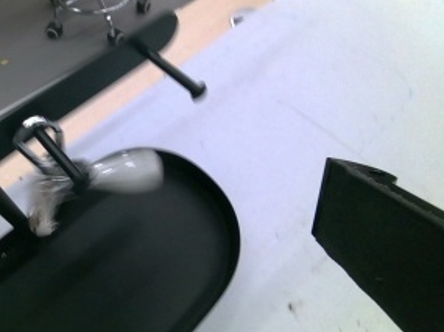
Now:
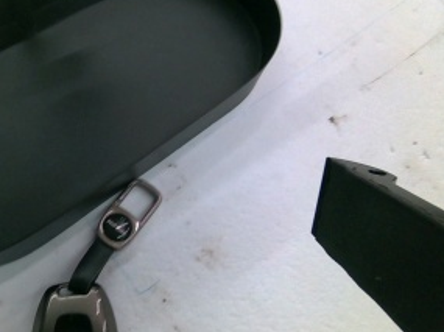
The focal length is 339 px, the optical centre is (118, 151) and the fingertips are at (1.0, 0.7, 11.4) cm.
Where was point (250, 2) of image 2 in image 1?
[215, 197]
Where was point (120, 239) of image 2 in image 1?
out of view
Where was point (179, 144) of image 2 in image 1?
out of view
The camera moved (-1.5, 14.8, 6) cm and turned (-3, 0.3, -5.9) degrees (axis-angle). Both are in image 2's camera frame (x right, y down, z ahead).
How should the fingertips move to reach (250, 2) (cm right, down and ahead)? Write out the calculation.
Same point in image 1: (215, 197)
Lens distortion: small
Corrected for the turn = (215, 197) rotated by (3, -0.3, 5.9) degrees = (208, 189)
Disparity in y = 189 - 2 = 187 px
Pixels from centre = 189 - 151 = 38 px
Depth = (focal length × move down - pixels from centre × move ahead) / disparity = (339 × 14.8 - 38 × 6) / 187 = (5017.2 - 228) / 187 = 4789.2 / 187 = 25.6 cm
Right of the camera = (x - centre x) × depth / focal length = (250 - 118) × 25.6 / 339 = 10.0 cm
Down from the camera = (y - centre y) × depth / focal length = (2 - 151) × 25.6 / 339 = -11.3 cm
Offset = (right, down, depth) - fingertips = (10.0, -11.3, 25.6) - (1.0, 0.7, 11.4) = (9.0, -12.0, 14.2) cm
Would closing now pinch that exact spot? no
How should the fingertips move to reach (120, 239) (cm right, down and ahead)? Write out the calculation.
Same point in image 1: out of view, so can't triangulate
Estimated depth ≈ 17.9 cm
Right of the camera = (x - centre x) × depth / focal length = (120 - 118) × 17.9 / 339 = 0.1 cm
Down from the camera = (y - centre y) × depth / focal length = (239 - 151) × 17.9 / 339 = 4.6 cm
Offset = (right, down, depth) - fingertips = (0.1, 4.6, 17.9) - (1.0, 0.7, 11.4) = (-0.9, 3.9, 6.5) cm
Would closing now pinch that exact spot? no
